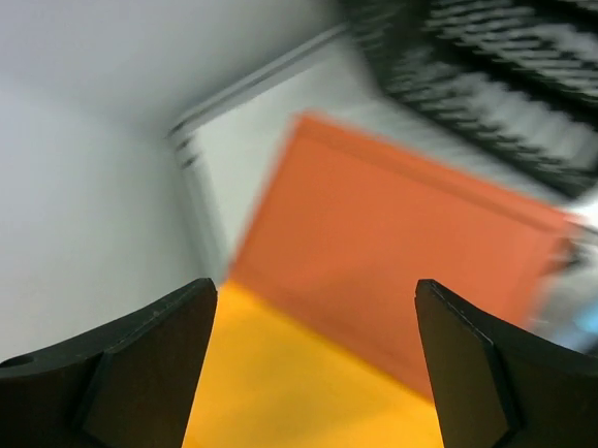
Seen from the wrist camera, the orange folder at (401, 238) is offset from the fingertips by 6.0 centimeters right.
To bring the tool in line with the yellow folder at (307, 404), nudge it left.
The camera's distance to the yellow folder at (307, 404) comes out to 32.2 centimeters.
The gripper's remaining advance to be level with the orange folder at (401, 238) is 11.4 centimeters.
